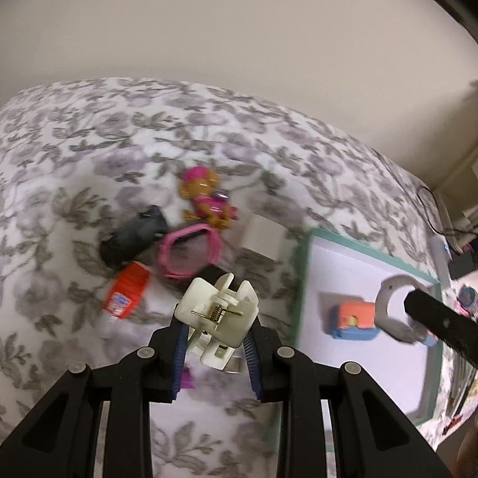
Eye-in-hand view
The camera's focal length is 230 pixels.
Which direction, right or left, must x grow across the image so that the orange tube gets a larger x than the roll?
Left

If crop_x is updated from the roll's center x to the orange tube's center x, does the crop move toward the right or left?
Left

